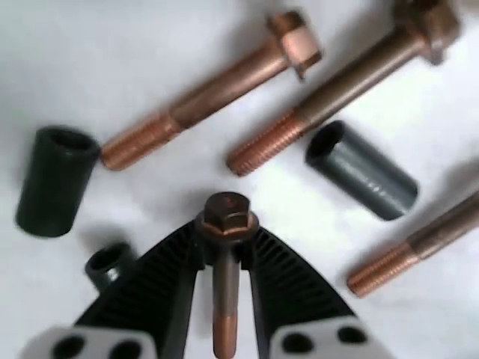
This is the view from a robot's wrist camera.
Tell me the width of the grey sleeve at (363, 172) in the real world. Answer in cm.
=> 1.6 cm
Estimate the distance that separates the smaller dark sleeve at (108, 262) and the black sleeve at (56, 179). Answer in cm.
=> 3.9 cm
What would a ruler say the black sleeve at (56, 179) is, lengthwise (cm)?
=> 3.7 cm
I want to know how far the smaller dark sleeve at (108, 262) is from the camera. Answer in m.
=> 0.129 m
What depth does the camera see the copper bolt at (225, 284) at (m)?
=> 0.119 m
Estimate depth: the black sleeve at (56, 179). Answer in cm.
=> 10.8 cm
